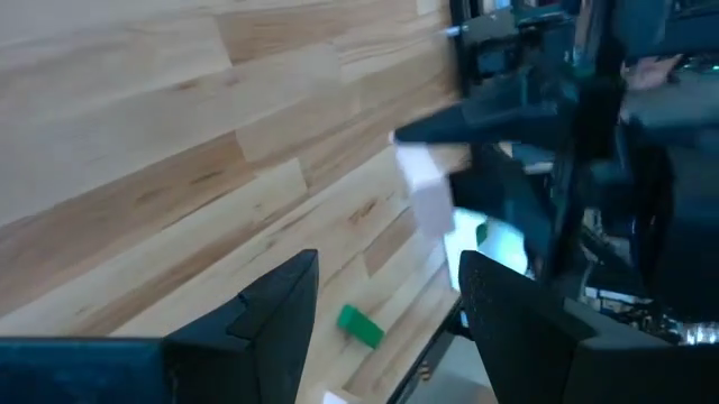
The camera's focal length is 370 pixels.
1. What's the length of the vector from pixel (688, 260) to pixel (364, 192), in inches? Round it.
12 inches
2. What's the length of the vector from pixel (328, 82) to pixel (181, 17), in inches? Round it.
6 inches
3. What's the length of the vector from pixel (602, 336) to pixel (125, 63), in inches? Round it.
11 inches
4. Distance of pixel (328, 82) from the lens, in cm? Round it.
36 centimeters
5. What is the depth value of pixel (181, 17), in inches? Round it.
10 inches
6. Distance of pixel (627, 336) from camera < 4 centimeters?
nope
